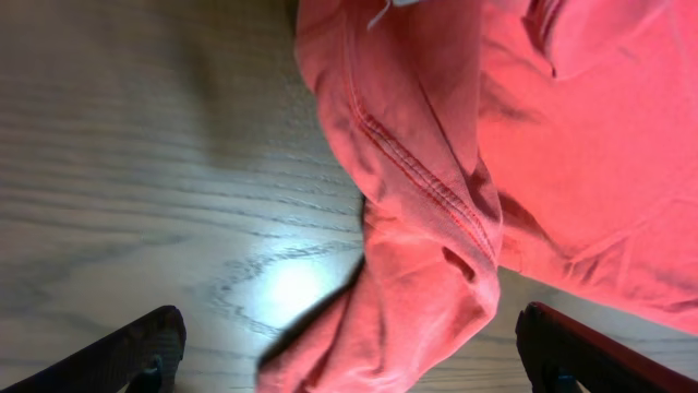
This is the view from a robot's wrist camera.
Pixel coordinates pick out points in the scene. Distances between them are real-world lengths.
Point (140,198) lies at a distance from point (558,377) of about 17.7 cm.
In terms of distance to the camera, between point (175,298) and point (558,377) the larger belongs to point (175,298).
Relative to the camera, point (160,251) sits at a depth of 17.8 cm.
Between point (140,198) and point (321,295), the greater distance from the camera belongs to point (321,295).
Point (284,81) appears at a camera distance of 16.4 cm.
From the viewpoint of this photo, point (316,294) is 20.3 cm away.
